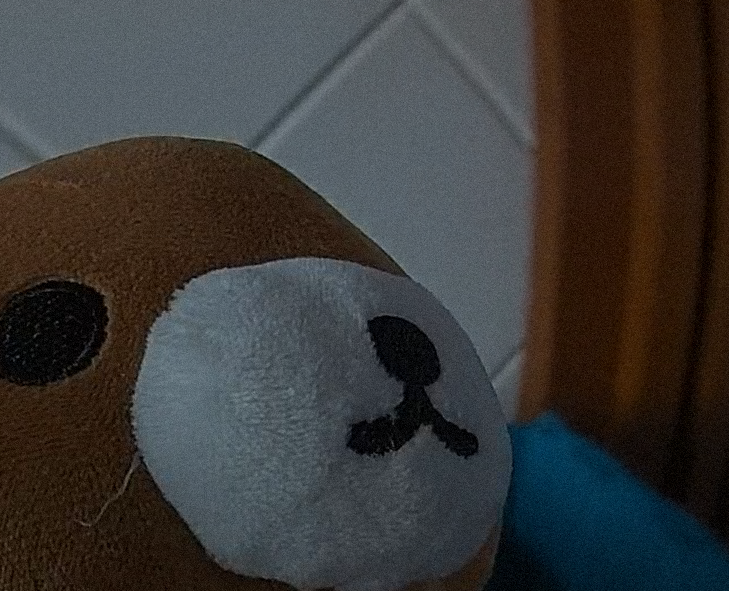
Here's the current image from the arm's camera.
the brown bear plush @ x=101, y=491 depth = 7cm
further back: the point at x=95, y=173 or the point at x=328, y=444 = the point at x=95, y=173
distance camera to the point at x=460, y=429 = 8cm
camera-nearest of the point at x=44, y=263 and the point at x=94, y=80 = the point at x=44, y=263
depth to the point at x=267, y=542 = 7cm
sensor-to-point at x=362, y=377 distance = 8cm
